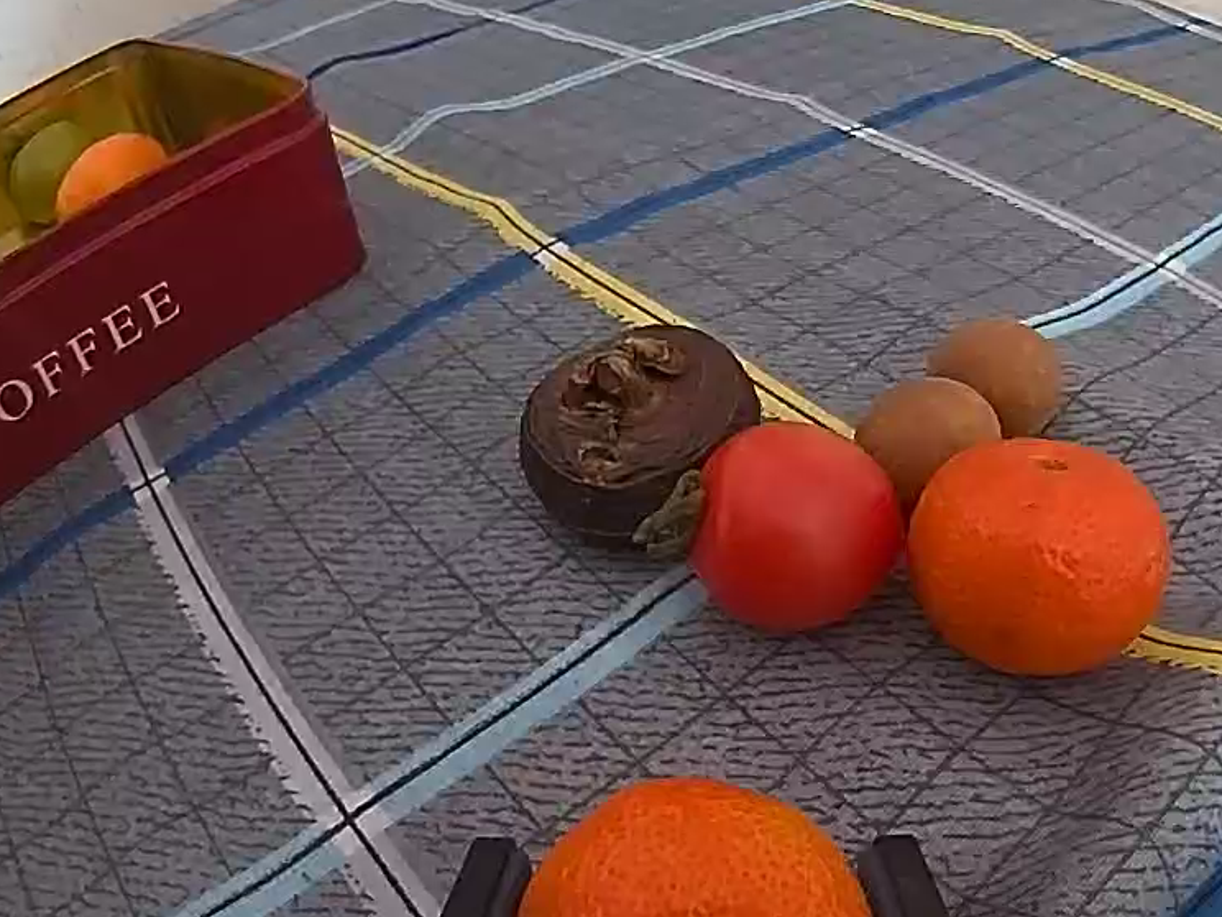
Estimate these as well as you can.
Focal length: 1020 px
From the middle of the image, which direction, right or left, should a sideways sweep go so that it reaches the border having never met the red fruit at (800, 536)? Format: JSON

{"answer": "left"}

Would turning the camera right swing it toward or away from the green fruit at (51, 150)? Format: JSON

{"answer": "away from"}

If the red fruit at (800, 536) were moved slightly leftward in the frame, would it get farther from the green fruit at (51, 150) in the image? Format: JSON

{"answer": "no"}

